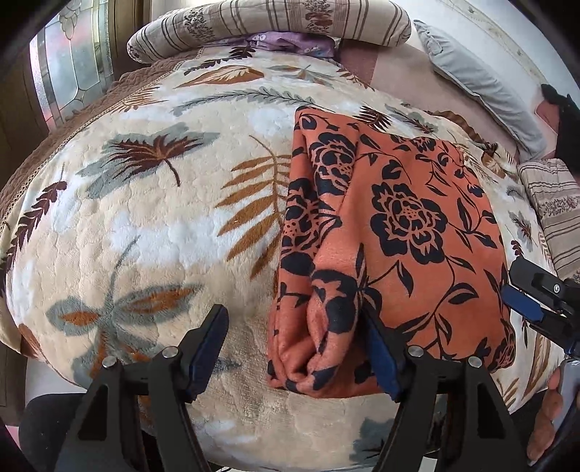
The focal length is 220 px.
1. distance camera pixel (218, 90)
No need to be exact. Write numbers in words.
two hundred ninety-two millimetres
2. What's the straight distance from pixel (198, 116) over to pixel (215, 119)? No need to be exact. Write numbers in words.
twenty-nine millimetres
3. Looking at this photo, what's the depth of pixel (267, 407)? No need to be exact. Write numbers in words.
one hundred eight millimetres
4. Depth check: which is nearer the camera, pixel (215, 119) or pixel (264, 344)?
pixel (264, 344)
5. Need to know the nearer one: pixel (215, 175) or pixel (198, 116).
pixel (215, 175)
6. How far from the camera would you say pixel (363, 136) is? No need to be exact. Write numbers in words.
one hundred seventy millimetres
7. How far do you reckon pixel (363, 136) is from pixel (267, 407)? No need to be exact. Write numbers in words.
two hundred seventeen millimetres
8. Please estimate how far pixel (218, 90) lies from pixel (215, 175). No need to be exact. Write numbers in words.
two hundred thirty-six millimetres
